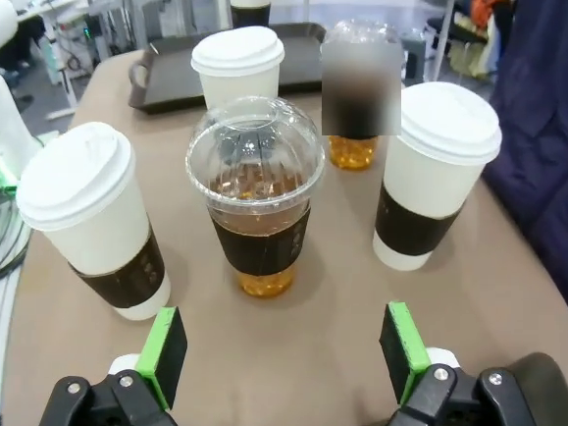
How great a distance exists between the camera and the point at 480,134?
21.1 centimetres

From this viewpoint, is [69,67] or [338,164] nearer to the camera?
[338,164]

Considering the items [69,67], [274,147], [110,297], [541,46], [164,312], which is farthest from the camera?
[69,67]

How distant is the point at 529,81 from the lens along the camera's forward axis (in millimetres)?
318

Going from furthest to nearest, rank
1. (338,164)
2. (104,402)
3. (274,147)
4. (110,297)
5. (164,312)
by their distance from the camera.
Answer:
(338,164), (110,297), (274,147), (164,312), (104,402)

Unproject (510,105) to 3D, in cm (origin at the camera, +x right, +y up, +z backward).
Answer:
(27.5, 13.1, -35.7)

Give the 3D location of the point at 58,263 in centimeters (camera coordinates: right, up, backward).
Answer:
(-25.3, -5.7, -34.0)

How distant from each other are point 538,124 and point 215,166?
0.350 metres

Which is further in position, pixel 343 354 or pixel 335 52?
pixel 335 52

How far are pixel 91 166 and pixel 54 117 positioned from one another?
8.409ft

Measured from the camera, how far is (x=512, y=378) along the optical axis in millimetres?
80

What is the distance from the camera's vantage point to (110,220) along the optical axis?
0.201m

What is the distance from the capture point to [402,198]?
269 mm

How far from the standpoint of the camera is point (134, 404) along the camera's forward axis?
7.8 centimetres

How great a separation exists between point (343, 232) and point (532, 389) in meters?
0.252

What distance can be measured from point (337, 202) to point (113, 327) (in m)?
0.270

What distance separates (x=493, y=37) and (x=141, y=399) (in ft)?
9.622

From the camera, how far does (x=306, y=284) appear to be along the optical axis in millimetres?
328

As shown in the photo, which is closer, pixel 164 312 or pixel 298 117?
pixel 164 312

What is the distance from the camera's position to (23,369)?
0.256m

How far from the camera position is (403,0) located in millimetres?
3968

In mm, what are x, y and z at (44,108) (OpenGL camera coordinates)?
(-1874, 816, -2252)

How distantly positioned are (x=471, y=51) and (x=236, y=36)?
2751mm
